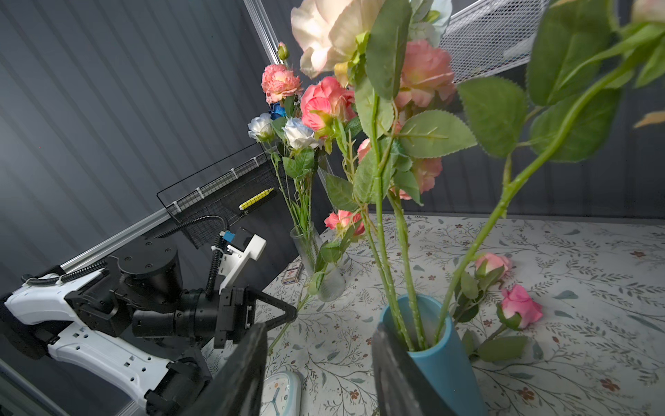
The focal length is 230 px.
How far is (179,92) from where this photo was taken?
0.715 metres

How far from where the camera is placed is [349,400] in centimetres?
40.5

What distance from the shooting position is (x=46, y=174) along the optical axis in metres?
0.548

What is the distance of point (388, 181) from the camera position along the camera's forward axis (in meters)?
0.184

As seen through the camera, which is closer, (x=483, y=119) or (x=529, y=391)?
(x=483, y=119)

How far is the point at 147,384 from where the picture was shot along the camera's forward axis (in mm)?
404

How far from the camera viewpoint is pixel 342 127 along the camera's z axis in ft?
0.942

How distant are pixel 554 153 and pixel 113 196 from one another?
84.0 cm

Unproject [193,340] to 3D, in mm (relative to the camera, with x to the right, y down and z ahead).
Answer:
(-166, 169, 305)

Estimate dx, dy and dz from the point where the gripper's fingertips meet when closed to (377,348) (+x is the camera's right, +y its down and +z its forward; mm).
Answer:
(23, 3, -3)

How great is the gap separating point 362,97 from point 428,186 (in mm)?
101

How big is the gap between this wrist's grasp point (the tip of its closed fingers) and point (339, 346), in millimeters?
474

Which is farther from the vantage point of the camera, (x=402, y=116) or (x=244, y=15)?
(x=244, y=15)

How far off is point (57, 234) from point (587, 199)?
1220 mm

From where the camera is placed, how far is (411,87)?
0.184 m

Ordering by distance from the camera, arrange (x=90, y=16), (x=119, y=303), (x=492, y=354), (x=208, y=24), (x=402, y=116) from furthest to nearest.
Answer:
(x=208, y=24) → (x=90, y=16) → (x=492, y=354) → (x=119, y=303) → (x=402, y=116)

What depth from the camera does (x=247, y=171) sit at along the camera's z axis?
822 mm

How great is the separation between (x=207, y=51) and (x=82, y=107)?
14.79 inches

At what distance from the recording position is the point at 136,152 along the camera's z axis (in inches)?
25.67

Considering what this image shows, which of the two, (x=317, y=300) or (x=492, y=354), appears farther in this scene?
(x=317, y=300)

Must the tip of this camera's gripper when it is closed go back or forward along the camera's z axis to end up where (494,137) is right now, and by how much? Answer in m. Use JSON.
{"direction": "forward", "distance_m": 0.034}

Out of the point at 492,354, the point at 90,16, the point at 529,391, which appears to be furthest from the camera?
the point at 90,16

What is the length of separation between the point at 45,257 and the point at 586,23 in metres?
0.909

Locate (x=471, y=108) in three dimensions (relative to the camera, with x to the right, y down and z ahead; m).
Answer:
(0.081, -0.047, 0.124)

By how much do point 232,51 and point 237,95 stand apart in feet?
0.458

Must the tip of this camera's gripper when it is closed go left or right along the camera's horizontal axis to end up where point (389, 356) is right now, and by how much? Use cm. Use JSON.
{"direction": "right", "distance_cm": 2.4}

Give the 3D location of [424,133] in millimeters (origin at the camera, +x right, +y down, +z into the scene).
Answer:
(80, -50, 178)
